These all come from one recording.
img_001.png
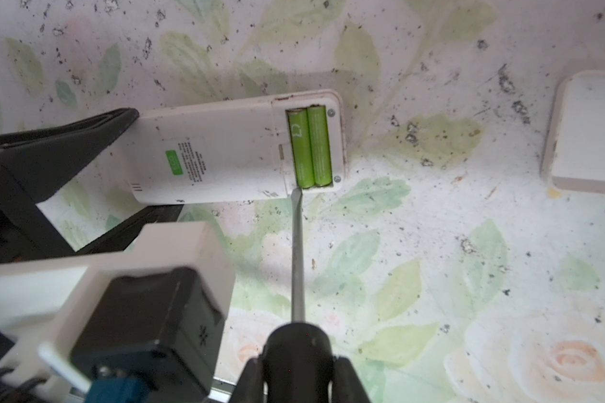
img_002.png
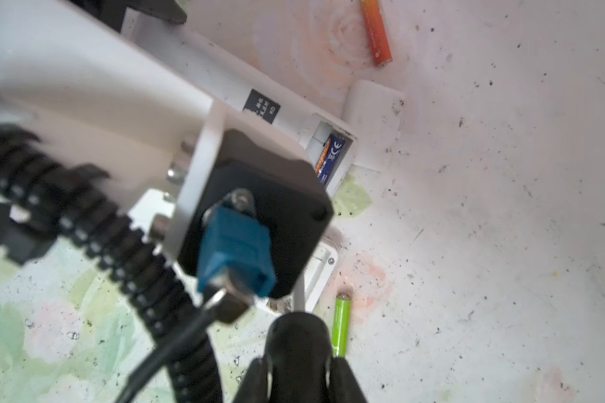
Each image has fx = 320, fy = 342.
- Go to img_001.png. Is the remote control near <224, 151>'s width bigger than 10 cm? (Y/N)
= N
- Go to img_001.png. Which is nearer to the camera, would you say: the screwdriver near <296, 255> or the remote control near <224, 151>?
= screwdriver
